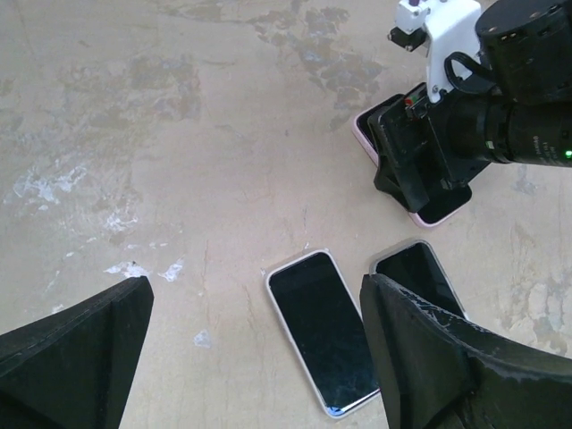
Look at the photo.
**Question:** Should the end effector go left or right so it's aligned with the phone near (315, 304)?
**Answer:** right

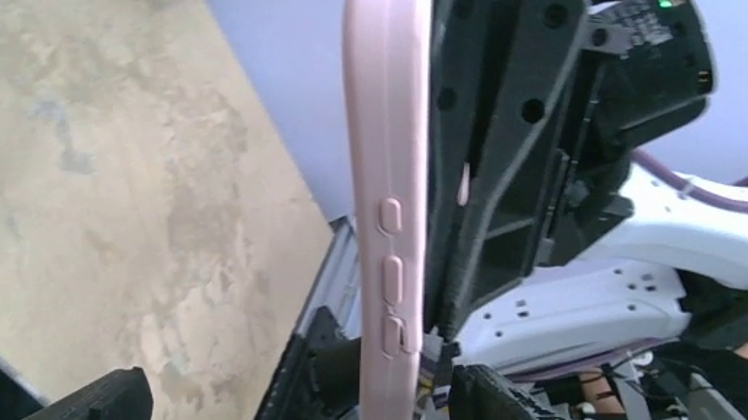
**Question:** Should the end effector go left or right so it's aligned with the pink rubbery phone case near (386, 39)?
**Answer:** right

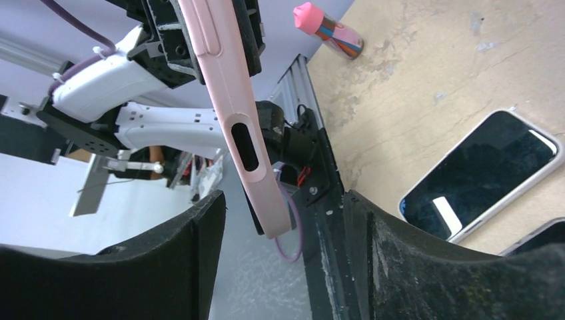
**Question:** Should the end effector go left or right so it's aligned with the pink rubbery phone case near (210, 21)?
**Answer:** left

